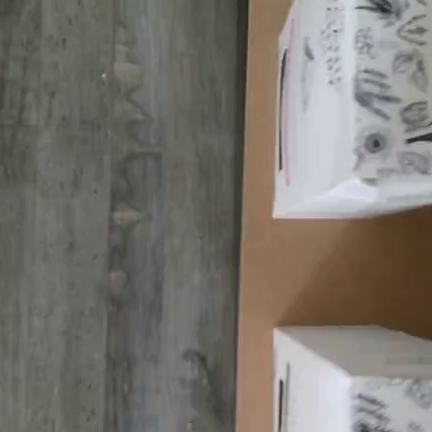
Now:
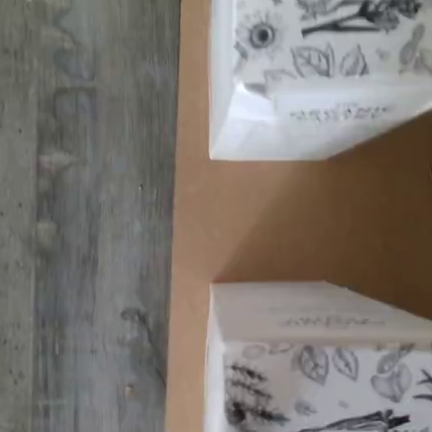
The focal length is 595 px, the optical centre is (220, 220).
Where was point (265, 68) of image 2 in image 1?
[377, 168]
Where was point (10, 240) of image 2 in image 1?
[85, 289]
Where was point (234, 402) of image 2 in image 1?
[361, 424]
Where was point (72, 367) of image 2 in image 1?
[139, 404]
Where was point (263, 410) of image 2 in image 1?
[383, 430]
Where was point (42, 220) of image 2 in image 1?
[113, 270]
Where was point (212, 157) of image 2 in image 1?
[276, 216]
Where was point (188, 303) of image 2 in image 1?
[255, 346]
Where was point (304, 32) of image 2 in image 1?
[408, 141]
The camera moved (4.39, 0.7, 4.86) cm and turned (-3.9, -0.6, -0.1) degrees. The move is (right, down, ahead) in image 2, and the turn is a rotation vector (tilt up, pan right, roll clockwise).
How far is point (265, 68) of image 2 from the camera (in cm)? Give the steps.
In image 1: (377, 168)
Lens distortion: small
Corrected for the turn = (377, 168) rotated by (3.9, 0.6, 0.1) degrees = (385, 127)
Disparity in x = 385 - 265 = 120 px
Pixels from centre = 385 - 220 = 165 px
Depth = (focal length × move right - pixels from centre × move ahead) / disparity = (595 × 4.39 - 165 × 4.86) / 120 = (2612.05 - 801.9) / 120 = 1810.15 / 120 = 15.1 cm
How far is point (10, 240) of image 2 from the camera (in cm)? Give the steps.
In image 1: (85, 289)
Lens distortion: small
Corrected for the turn = (85, 289) rotated by (3.9, 0.6, 0.1) degrees = (92, 248)
Disparity in x = 92 - 10 = 82 px
Pixels from centre = 92 - 220 = -128 px
Depth = (focal length × move right - pixels from centre × move ahead) / disparity = (595 × 4.39 - (-128) × 4.86) / 82 = (2612.05 - (-622.08)) / 82 = 3234.13 / 82 = 39.4 cm
